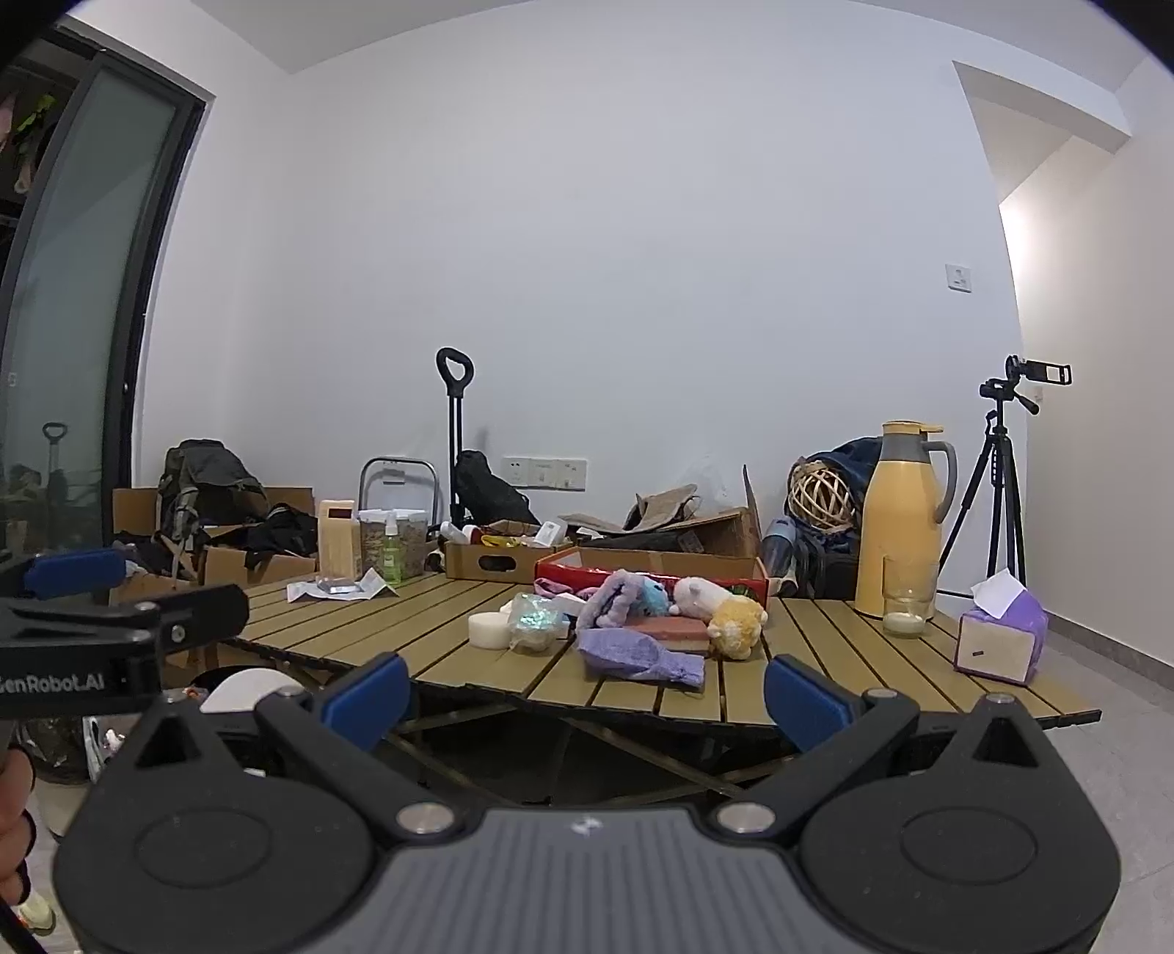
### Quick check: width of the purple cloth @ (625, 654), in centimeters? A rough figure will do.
~5 centimeters

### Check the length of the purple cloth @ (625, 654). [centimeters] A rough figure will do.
~13 centimeters

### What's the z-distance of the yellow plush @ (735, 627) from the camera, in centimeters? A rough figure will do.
~57 centimeters

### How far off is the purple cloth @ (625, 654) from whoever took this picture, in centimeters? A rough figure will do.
~52 centimeters

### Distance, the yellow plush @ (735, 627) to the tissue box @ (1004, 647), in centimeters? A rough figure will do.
~31 centimeters

